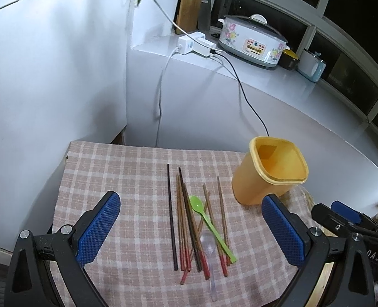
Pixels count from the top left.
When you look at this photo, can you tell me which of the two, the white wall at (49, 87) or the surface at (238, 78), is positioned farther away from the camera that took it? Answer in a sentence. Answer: Looking at the white wall at (49, 87) and the surface at (238, 78), the one further back is the surface at (238, 78).
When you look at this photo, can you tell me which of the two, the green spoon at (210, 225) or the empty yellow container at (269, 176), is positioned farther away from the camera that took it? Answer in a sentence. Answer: Looking at the green spoon at (210, 225) and the empty yellow container at (269, 176), the one further back is the green spoon.
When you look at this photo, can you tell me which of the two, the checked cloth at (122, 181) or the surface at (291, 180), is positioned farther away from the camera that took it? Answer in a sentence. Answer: Looking at the checked cloth at (122, 181) and the surface at (291, 180), the one further back is the checked cloth at (122, 181).
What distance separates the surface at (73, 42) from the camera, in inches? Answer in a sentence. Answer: From the viewpoint of this photo, the surface at (73, 42) is 8.9 in away.
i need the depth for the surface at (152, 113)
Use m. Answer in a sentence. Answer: In this image, the depth of the surface at (152, 113) is roughly 0.565 m.
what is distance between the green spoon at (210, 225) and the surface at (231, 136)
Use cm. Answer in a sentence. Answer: The green spoon at (210, 225) and the surface at (231, 136) sit about 29.8 cm from each other.
